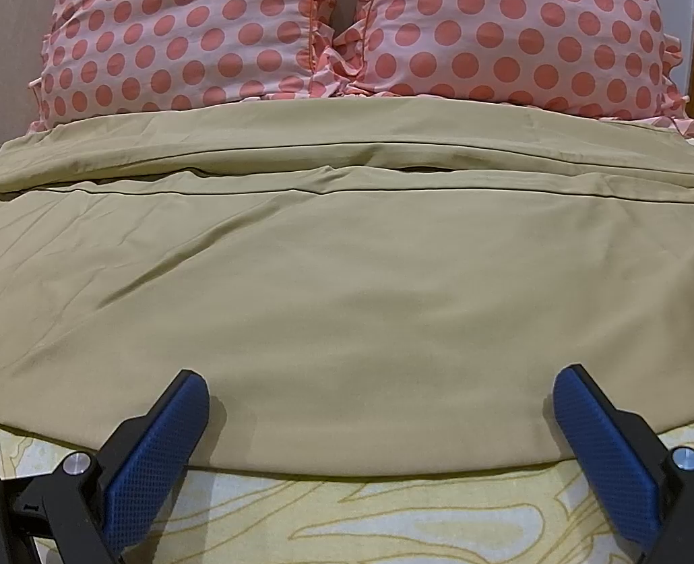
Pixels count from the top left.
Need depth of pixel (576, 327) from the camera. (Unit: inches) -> 4.9 in.
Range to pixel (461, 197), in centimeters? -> 21.1 cm.
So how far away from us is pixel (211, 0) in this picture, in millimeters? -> 383 mm.
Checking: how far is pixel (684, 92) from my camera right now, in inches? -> 20.2 in.
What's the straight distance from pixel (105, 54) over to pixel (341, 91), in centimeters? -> 30.9 cm.
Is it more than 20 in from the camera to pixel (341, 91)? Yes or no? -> No.
